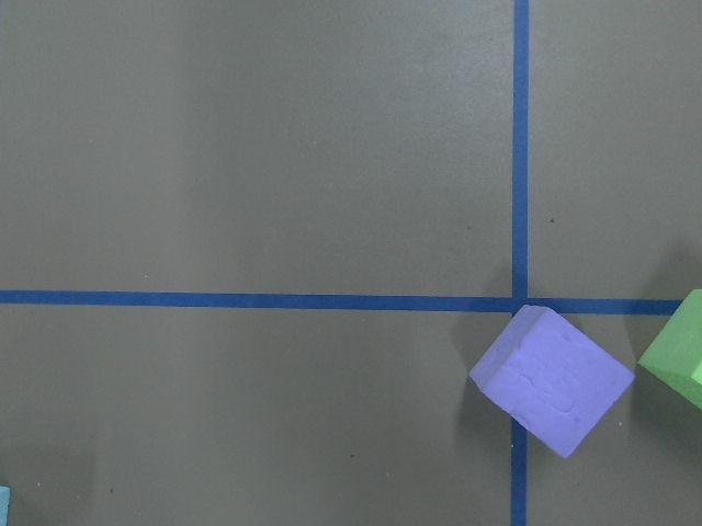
Check whether the distance from the camera to the surface at (x=172, y=285) exceeds 70 cm.
=> no
What's the range from the camera to the surface at (x=183, y=437)?
=> roughly 35.7 cm
How far off is the surface at (x=524, y=448) from whoever took this picture?
=> roughly 33.4 cm
How distant is the surface at (x=183, y=437) from the surface at (x=524, y=448)?
=> roughly 23.4 cm
Could you estimate how far the surface at (x=536, y=64) is from the camera?
=> roughly 34.8 cm
How far into the scene is the surface at (x=500, y=201), counting from the camera?
=> roughly 34.5 cm
what depth is the surface at (x=527, y=309) at
=> roughly 32.0 cm
What's the distance to the surface at (x=638, y=209) from the camera position?
=> roughly 33.6 cm
